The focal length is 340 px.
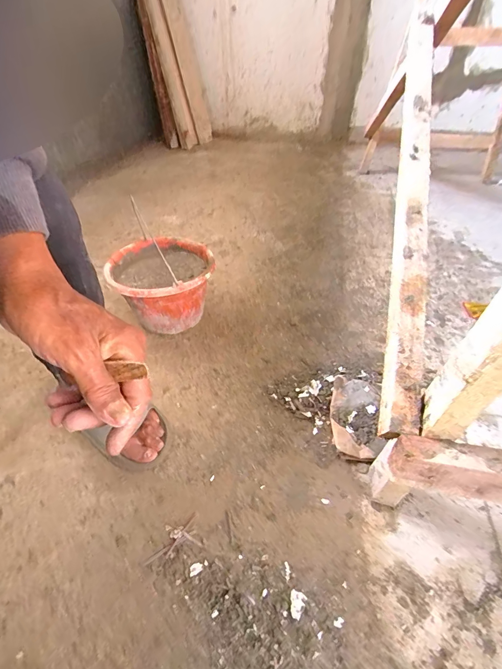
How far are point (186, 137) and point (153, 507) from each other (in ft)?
6.749

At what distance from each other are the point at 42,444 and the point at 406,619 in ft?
2.085

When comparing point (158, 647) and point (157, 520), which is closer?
point (158, 647)

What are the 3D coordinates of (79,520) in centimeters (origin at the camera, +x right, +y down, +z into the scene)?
(-26.6, 28.9, 53.1)

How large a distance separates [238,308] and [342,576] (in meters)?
0.638

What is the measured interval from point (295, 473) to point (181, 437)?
219 mm

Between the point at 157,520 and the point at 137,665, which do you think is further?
the point at 157,520

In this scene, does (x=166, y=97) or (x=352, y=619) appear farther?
(x=166, y=97)

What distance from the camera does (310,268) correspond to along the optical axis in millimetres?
1080

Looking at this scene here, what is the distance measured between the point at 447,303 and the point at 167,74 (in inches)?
74.68

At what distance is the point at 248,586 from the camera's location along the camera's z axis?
1.506ft

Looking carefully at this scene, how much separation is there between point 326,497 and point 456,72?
2224 mm

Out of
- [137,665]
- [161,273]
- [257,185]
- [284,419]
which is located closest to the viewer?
[137,665]

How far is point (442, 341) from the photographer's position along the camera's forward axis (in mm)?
784

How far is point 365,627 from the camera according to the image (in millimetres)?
423

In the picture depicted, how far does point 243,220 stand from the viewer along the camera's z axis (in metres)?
1.383

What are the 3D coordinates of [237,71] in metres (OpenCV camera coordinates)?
(-0.077, -1.494, 1.942)

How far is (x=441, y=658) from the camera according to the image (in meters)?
0.400

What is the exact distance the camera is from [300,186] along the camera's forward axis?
1704 mm

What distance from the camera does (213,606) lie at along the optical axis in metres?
0.443

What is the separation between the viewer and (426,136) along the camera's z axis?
1.998 ft

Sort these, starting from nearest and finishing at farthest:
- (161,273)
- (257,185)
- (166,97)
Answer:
(161,273) < (257,185) < (166,97)

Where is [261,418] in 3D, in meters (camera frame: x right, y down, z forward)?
(0.021, 0.164, 0.660)
